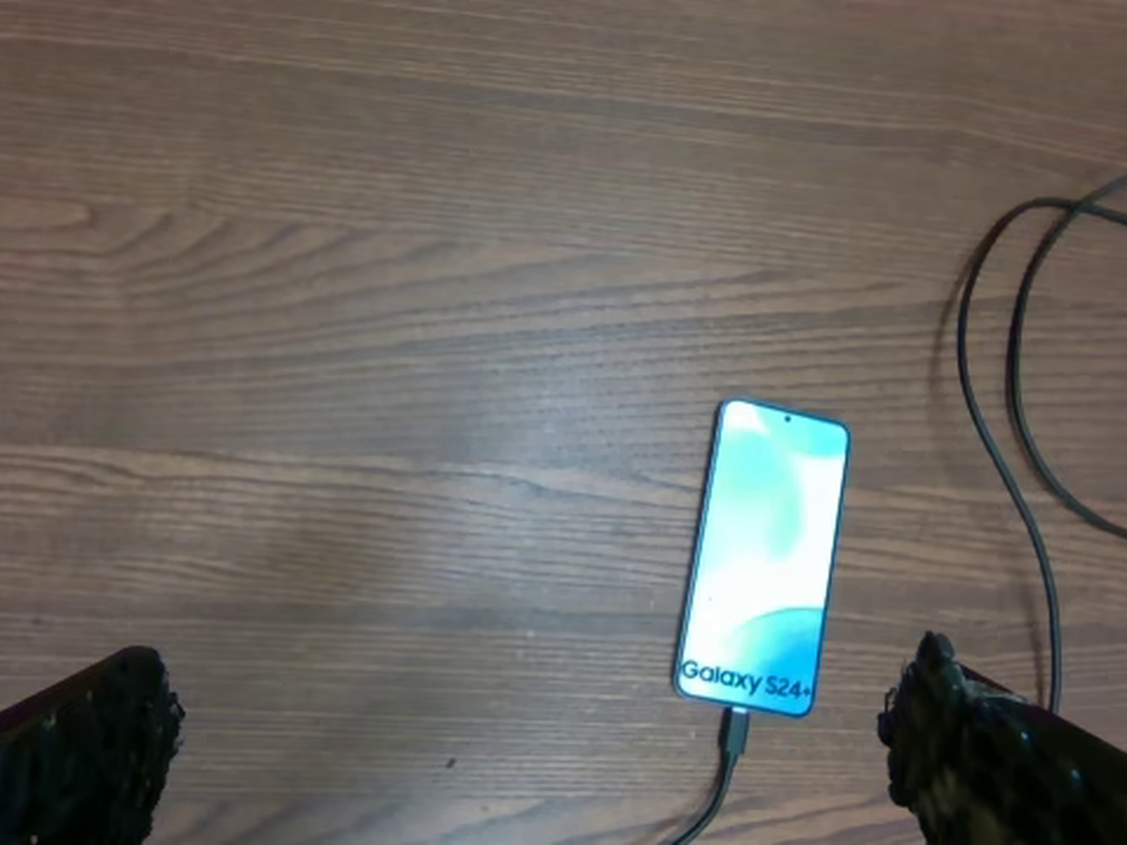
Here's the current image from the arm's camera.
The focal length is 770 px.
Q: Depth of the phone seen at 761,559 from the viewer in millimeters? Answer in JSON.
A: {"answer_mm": 401}
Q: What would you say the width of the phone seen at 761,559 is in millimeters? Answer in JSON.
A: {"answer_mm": 73}
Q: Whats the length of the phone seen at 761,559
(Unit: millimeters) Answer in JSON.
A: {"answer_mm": 158}
